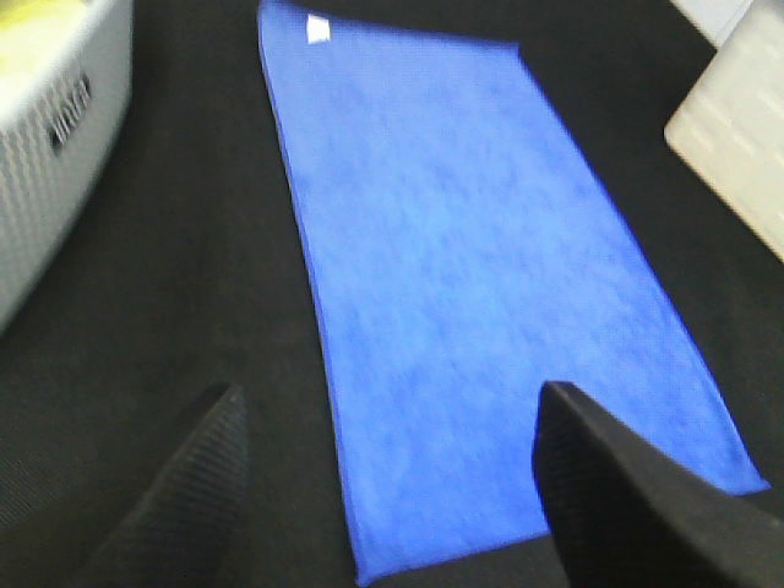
Horizontal and vertical move so the jaws point at the small dark label? A rough figure will do. Say it as you would aloud. Left by eighteen centimetres, then up by three centimetres
How far should the hand move laterally to line up with the blue towel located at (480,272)? A rough figure will do. Say it as you would aloud. Right by eight centimetres
What is the depth gap between the gripper fingertips and the blue towel, along the approach direction only? A rough figure will do. Say it as you would aloud. Thirty-eight centimetres
